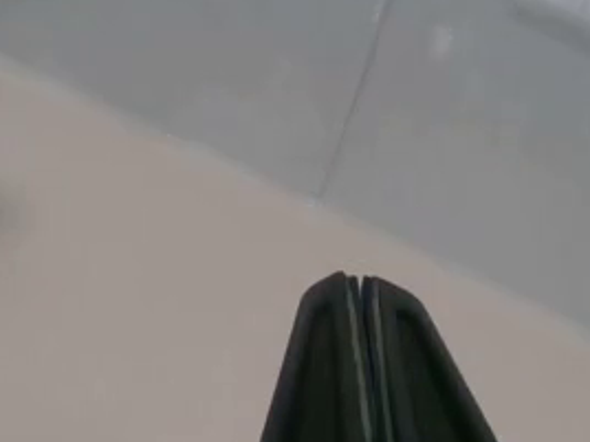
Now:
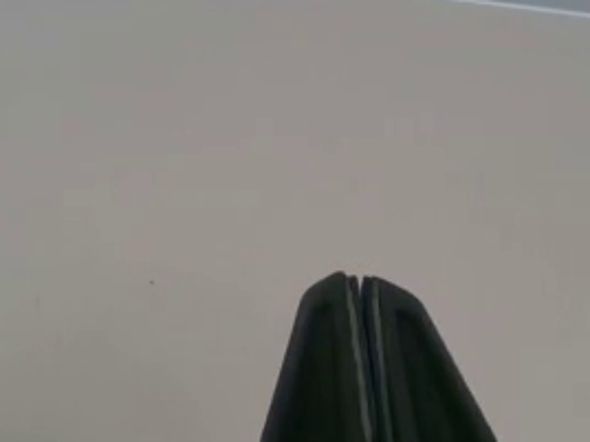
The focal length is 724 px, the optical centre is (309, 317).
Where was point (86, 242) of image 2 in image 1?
[112, 406]
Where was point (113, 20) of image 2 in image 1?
[196, 210]
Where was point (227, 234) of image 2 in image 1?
[239, 438]
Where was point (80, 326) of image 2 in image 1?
out of view
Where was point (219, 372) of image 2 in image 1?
out of view
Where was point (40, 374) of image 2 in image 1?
out of view
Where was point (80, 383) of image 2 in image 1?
out of view
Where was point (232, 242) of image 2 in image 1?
out of view
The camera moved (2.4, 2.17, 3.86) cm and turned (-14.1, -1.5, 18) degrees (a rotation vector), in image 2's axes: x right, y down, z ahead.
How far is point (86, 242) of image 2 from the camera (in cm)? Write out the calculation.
Same point in image 1: (112, 406)
Lens distortion: small
Without the rotation = (112, 406) rotated by (14.1, 1.5, -18) degrees = (143, 283)
Parallax in x = 143 − 86 = 57 px
Pixels from centre = 143 − 309 = -166 px
Depth = (focal length × move right − pixels from centre × move ahead) / parallax = (724 × 2.4 − (-166) × 3.86) / 57 = (1737.6 − (-640.76)) / 57 = 2378.36 / 57 = 41.7 cm
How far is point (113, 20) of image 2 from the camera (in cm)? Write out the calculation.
Same point in image 1: (196, 210)
Lens distortion: small
Without the rotation = (196, 210) rotated by (14.1, 1.5, -18) degrees = (151, 62)
Parallax in y = 62 − 20 = 42 px
Pixels from centre = 62 − 317 = -255 px
Depth = (focal length × move down − pixels from centre × move ahead) / parallax = (724 × 2.17 − (-255) × 3.86) / 42 = (1571.08 − (-984.3)) / 42 = 2555.38 / 42 = 60.8 cm
